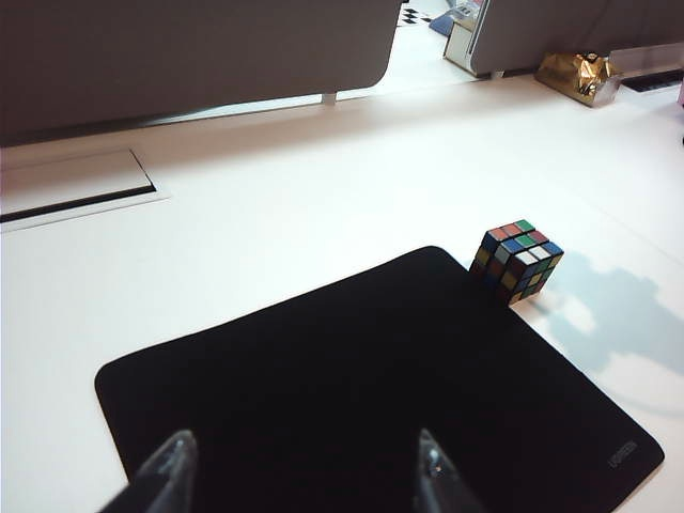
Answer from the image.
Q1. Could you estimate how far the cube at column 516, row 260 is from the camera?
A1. The cube at column 516, row 260 sits about 46.8 centimeters away.

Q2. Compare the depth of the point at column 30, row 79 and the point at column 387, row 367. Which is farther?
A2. The point at column 30, row 79 sits farther back.

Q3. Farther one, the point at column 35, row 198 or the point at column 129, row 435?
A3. The point at column 35, row 198.

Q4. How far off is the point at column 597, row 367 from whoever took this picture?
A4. I'd say 45.8 centimeters.

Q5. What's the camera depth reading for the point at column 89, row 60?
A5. The depth is 53.9 centimeters.

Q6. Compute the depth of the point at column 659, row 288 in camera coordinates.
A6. Looks like 56.3 centimeters.

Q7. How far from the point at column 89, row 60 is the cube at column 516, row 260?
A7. Close to 50.5 centimeters.

